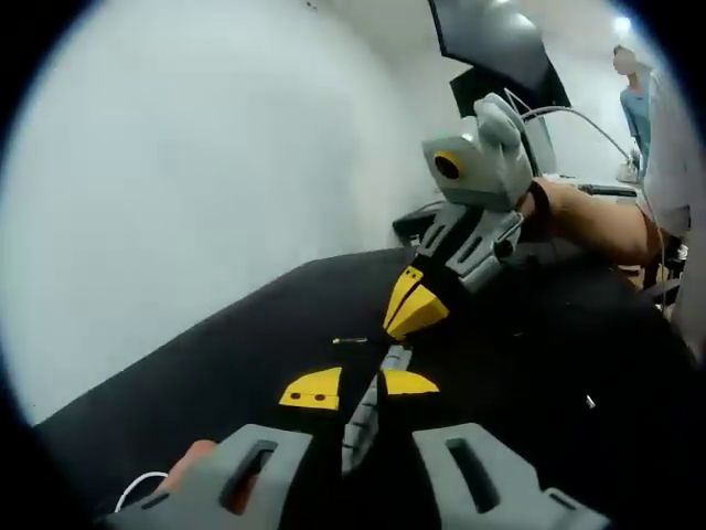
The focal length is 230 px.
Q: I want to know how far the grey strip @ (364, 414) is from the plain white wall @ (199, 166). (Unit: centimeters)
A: roughly 55.8 cm
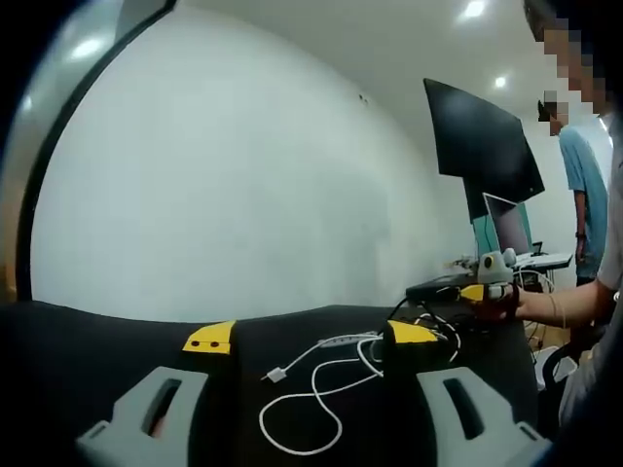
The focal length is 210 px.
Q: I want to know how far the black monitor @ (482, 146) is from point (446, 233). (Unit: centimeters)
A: roughly 188.7 cm
